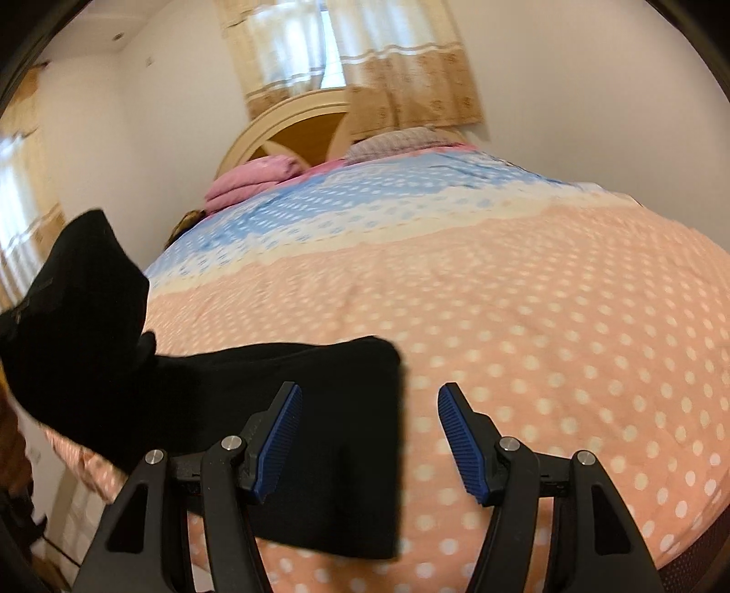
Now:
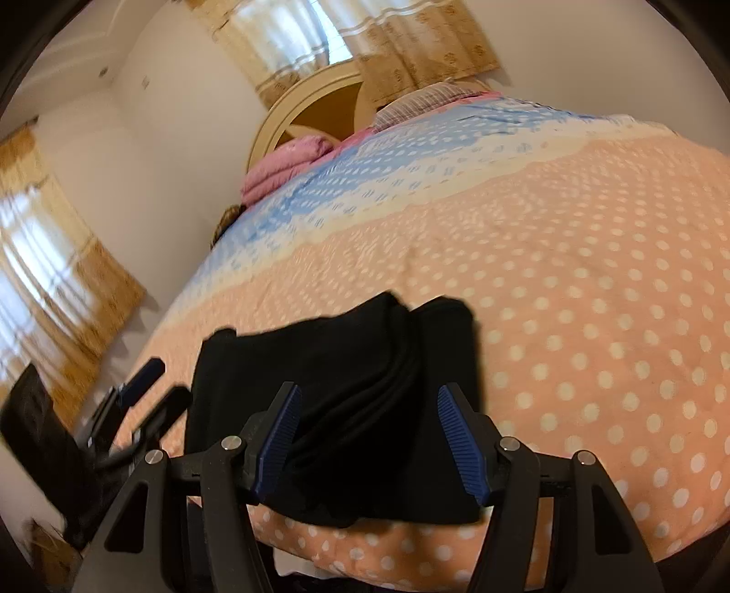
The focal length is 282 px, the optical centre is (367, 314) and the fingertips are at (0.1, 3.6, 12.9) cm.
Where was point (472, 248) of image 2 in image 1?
[413, 294]
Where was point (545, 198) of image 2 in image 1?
[495, 254]
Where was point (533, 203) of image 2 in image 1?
[482, 258]
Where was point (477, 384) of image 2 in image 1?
[398, 426]
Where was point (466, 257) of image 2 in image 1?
[405, 302]
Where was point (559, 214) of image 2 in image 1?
[506, 271]
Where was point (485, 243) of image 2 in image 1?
[427, 290]
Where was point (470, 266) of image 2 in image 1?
[408, 311]
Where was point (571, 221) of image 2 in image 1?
[516, 279]
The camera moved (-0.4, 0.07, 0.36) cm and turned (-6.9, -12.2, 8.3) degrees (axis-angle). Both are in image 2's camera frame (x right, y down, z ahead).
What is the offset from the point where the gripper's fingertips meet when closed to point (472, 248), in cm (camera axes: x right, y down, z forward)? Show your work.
Same point in image 1: (413, 294)
Lens distortion: small
With the camera's turn undone = (413, 294) rotated by (6.9, 12.2, -8.3) degrees = (473, 246)
Shift in y = 246 - 248 = -2 px, too small to triangulate
Depth by eye ≈ 22.9 cm
Right of the camera ≈ 9.1 cm
Down from the camera ≈ -5.7 cm
Offset = (right, down, depth) - fingertips = (9.1, -5.7, 22.9) - (0.1, 3.6, 12.9) = (9.0, -9.3, 10.0) cm
Is that point where the fingertips would close? no
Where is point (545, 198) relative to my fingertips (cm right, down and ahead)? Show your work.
Same point in image 1: (495, 254)
Lens distortion: too large to triangulate
Depth by eye ≈ 22.2 cm
Right of the camera ≈ 17.8 cm
Down from the camera ≈ -11.6 cm
Offset = (right, down, depth) - fingertips = (17.8, -11.6, 22.2) - (0.1, 3.6, 12.9) = (17.7, -15.2, 9.3) cm
Is that point where the fingertips would close? no
